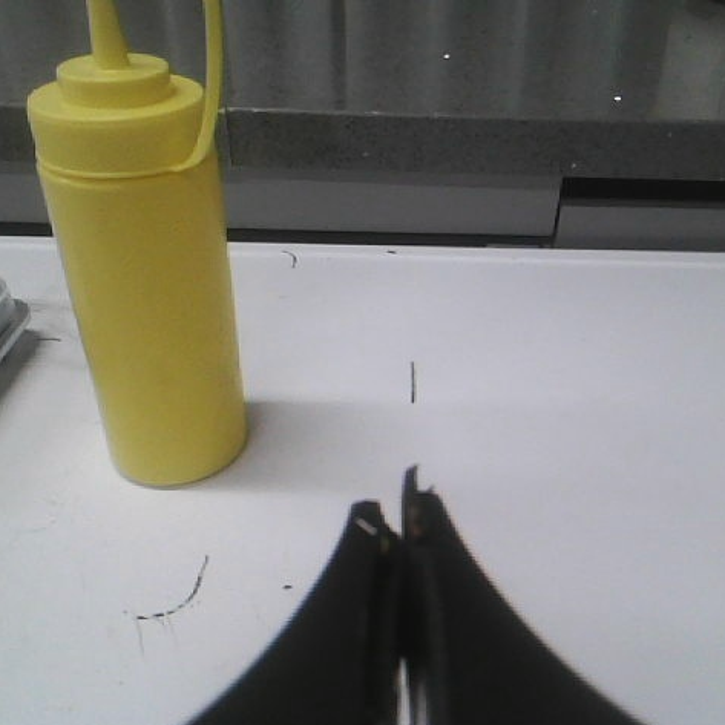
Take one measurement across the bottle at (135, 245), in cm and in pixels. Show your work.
Real size ≈ 17.9 cm
Opposite edges: (123, 35), (149, 485)
Size in the image = √((149 - 123)² + (485 - 35)²) = 451 px
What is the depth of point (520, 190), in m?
0.524
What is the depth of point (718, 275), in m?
0.509
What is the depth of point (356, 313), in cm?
46.2
